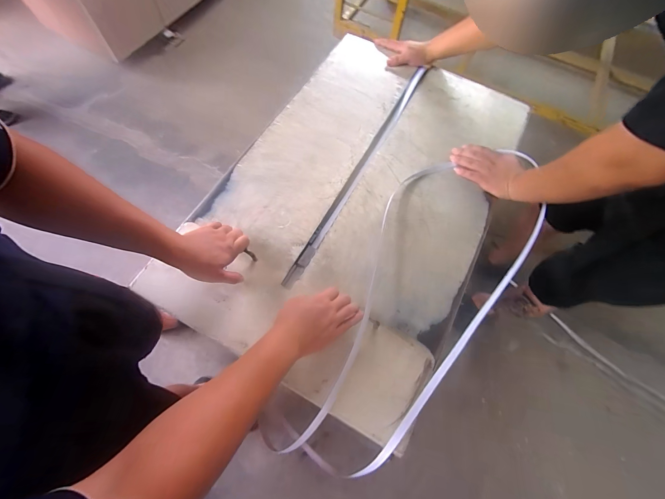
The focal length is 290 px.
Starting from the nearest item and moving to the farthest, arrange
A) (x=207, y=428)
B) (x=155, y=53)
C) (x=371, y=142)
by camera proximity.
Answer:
(x=207, y=428)
(x=371, y=142)
(x=155, y=53)

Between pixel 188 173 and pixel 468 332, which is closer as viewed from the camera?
pixel 468 332

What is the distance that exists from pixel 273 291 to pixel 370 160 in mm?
381

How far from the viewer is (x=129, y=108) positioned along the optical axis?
5.106 ft

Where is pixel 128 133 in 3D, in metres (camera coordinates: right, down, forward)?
(-1.029, -0.583, 1.461)

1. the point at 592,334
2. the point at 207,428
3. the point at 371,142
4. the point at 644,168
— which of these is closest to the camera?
the point at 207,428

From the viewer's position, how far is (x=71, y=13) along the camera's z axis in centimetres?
131.8

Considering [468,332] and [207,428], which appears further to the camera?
[468,332]

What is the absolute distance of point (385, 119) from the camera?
2.437ft

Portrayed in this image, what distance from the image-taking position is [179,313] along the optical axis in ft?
1.75

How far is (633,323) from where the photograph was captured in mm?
1222

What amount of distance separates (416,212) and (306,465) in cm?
98.4

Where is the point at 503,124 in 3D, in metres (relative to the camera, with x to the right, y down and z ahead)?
(0.443, -0.324, 0.751)

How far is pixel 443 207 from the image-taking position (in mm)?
650

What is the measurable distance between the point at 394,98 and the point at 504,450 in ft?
4.35

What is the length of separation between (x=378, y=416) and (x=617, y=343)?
4.601 ft

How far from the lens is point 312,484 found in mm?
994

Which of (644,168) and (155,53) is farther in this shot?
(155,53)

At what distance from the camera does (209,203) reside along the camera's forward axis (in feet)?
2.04

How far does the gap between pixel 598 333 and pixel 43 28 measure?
10.129 ft

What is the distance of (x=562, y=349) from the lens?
1.27 meters

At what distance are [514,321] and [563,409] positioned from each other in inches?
14.57

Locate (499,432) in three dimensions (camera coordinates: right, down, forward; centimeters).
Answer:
(66.4, 72.6, 115.2)
